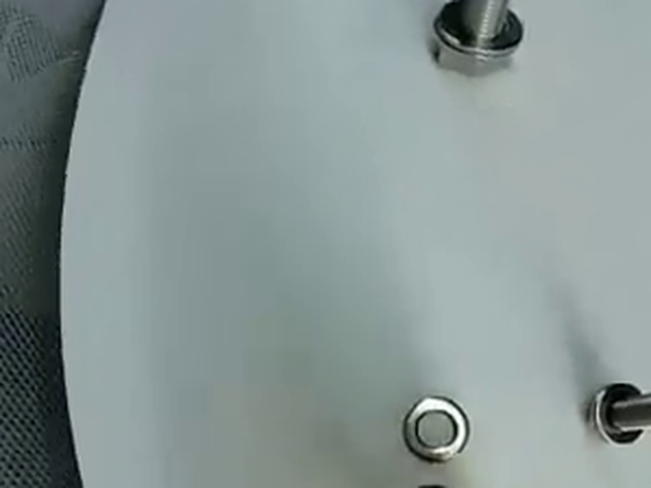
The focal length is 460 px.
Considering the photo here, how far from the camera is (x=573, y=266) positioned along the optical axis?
0.141m

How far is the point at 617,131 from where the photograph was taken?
0.526 feet

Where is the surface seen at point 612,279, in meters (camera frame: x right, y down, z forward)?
(0.099, 0.010, 0.137)

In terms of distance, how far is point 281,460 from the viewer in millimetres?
131

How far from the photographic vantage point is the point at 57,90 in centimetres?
22.9

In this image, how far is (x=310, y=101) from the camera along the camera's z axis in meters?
0.183

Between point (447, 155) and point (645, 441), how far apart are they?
0.125m

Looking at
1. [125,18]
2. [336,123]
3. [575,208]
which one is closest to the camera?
[575,208]

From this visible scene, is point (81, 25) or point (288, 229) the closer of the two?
point (288, 229)

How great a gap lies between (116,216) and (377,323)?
0.378 ft

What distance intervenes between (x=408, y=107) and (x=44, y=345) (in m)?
0.185

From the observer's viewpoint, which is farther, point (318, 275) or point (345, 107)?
point (345, 107)

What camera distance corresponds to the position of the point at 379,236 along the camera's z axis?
155 millimetres

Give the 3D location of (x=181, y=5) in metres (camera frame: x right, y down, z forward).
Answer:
(-0.087, -0.137, 0.229)

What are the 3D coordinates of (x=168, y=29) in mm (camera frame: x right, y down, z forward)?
(-89, -117, 221)

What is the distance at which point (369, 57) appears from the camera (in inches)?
7.46

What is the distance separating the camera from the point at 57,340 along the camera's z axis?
17.4cm

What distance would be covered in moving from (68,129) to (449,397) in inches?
9.04

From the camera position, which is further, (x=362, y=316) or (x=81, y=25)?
(x=81, y=25)

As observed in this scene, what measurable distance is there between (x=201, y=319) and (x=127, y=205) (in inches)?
2.46

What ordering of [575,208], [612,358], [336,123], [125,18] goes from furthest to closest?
[125,18] > [336,123] > [575,208] > [612,358]

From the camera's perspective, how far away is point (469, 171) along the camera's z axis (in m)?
0.160
